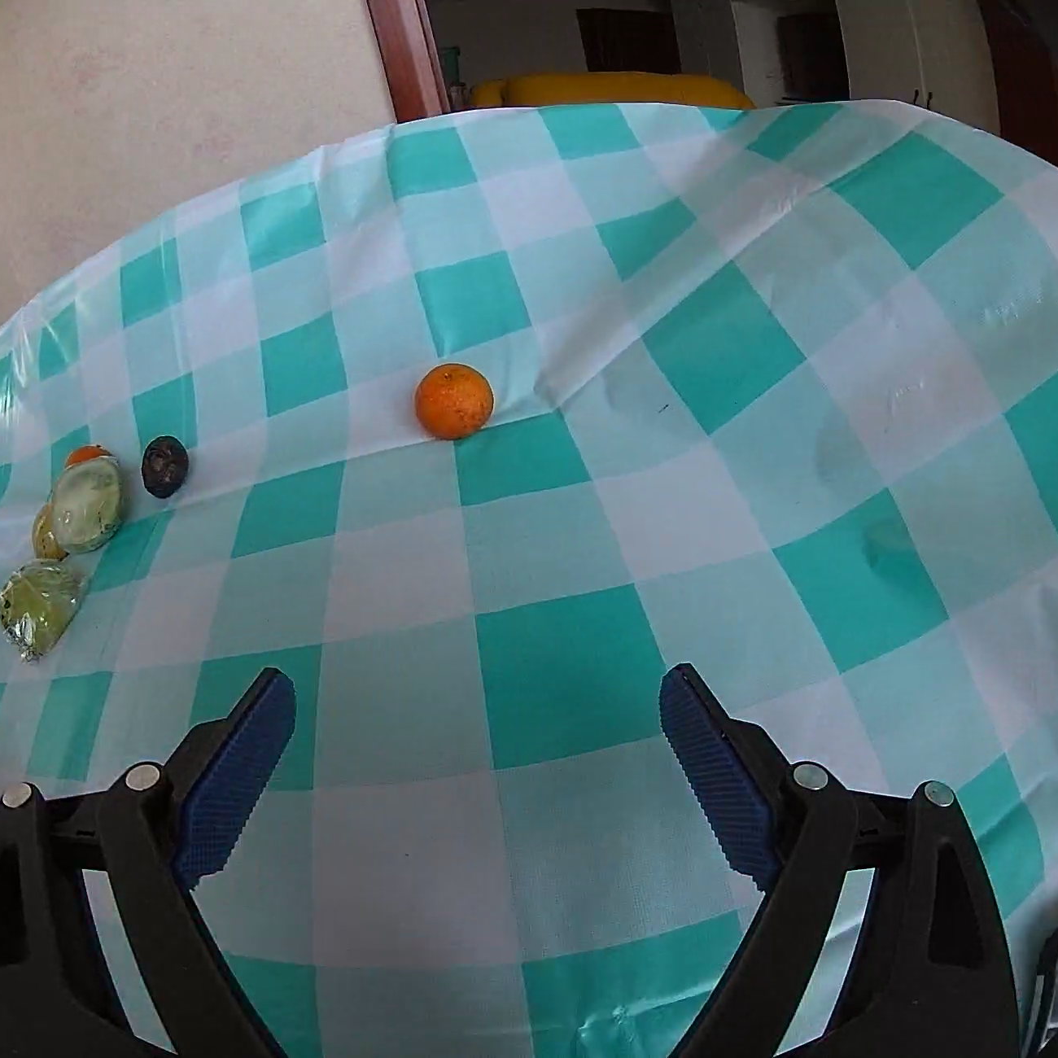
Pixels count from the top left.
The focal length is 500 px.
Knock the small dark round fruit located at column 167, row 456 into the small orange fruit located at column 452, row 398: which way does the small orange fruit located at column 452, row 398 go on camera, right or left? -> right
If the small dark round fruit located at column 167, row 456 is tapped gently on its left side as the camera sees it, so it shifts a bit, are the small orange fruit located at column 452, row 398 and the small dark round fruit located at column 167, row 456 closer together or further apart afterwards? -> closer together
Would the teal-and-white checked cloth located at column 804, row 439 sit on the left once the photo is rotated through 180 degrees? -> yes
